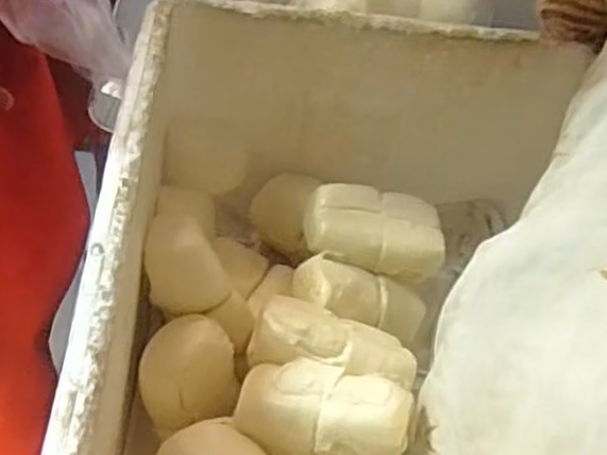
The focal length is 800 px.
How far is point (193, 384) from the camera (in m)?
0.520
